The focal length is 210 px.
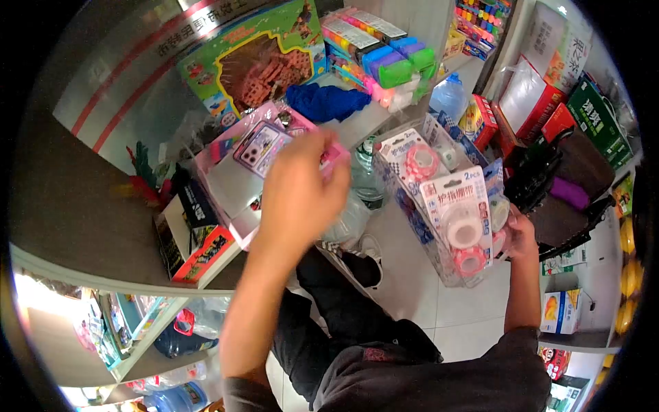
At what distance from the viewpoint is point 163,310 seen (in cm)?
30.8

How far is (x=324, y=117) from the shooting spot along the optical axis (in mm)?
398

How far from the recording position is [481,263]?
230 mm

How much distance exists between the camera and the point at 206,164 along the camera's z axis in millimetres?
385

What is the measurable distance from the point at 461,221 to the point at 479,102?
1120 millimetres

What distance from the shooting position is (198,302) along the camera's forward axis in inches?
26.39

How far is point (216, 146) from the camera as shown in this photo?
385 millimetres

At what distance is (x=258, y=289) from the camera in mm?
215

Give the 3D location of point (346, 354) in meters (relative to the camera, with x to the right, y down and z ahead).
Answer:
(0.045, 0.355, 0.442)

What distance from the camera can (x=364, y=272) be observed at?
894 millimetres

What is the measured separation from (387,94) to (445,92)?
80.8 cm

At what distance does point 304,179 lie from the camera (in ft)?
0.657

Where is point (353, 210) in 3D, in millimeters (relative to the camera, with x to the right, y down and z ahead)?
(85, -6, 710)

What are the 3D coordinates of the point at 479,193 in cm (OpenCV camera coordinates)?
(18.6, -2.3, 21.1)

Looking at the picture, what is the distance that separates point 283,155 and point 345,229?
0.544m
